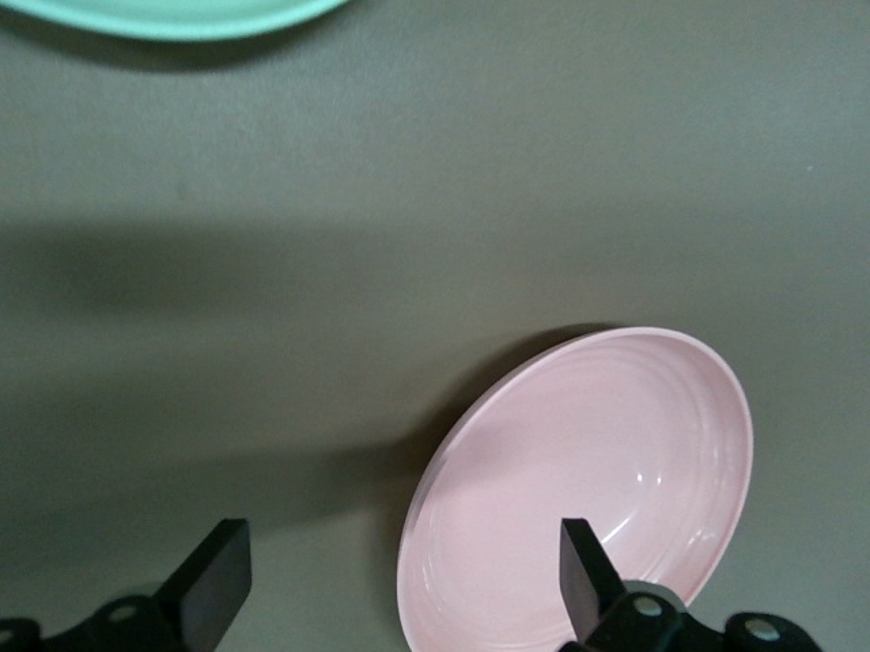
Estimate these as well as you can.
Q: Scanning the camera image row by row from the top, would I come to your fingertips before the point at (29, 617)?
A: Yep.
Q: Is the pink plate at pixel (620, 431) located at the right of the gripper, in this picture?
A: Yep.
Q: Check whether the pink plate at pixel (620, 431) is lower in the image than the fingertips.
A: Nope.
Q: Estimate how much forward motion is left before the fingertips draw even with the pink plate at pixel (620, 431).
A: 4.0 inches.
